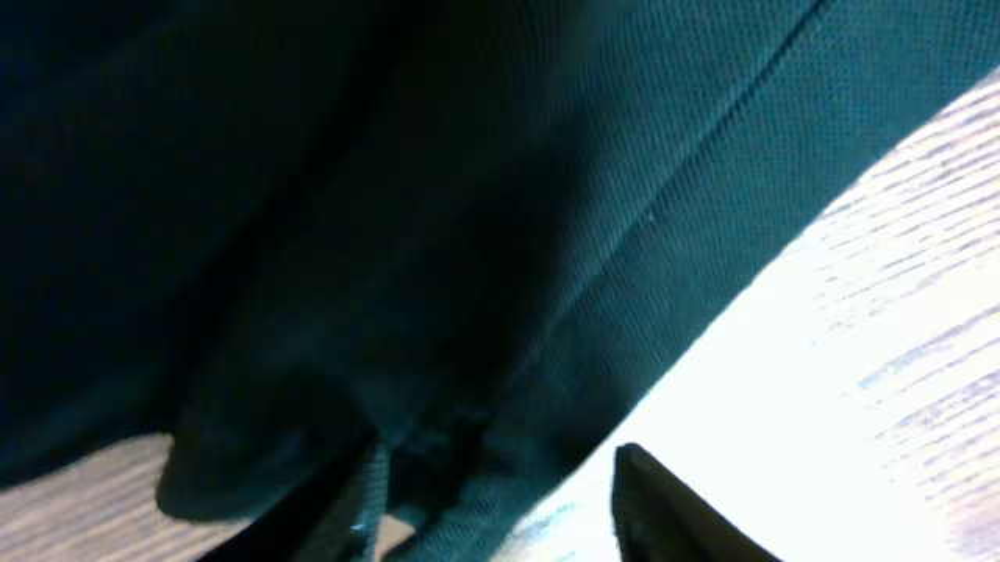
Say whether the black garment @ (414, 213) is less than 30 millimetres from the pincer tips. (yes/no)
No
